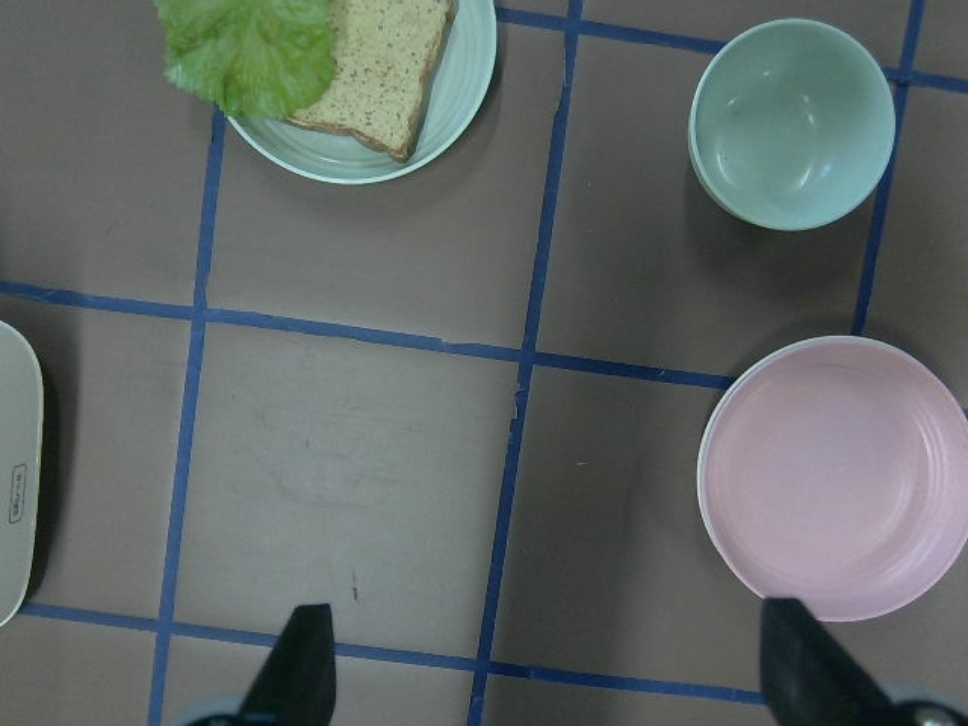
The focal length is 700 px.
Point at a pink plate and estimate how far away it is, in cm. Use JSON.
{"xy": [835, 449], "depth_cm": 52.4}
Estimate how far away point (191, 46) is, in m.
0.466
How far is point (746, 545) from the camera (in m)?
0.523
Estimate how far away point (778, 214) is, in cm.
49.5
